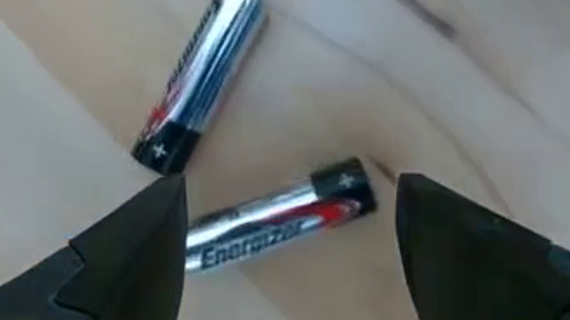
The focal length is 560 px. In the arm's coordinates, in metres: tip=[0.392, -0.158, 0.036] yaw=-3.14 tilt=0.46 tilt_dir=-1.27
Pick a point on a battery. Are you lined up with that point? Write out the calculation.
Battery: at (270, 221)
Spot straight below the gripper: (297, 188)
Gap right in the picture ≈ -0.007 m
Gap up in the picture ≈ -0.008 m
Picture right, in the arm's axes = (cos(yaw), sin(yaw)) = (cos(-3.14), sin(-3.14)) = (-1.000, -0.002)
Picture up, in the arm's axes = (-sin(yaw), cos(yaw)) = (0.002, -1.000)
Move = gap right · picture right + gap up · picture up = -0.007 · (-1.000, -0.002) + (-0.008) · (0.002, -1.000) = (0.007, 0.008) m
New position = tip + move = (0.392, -0.158) + (0.007, 0.008) = (0.399, -0.150) m
Distance to move = √(0.007² + 0.008²) = 0.011 m
Lined up (within 0.02 m)? 0.011 < 0.02, so yes
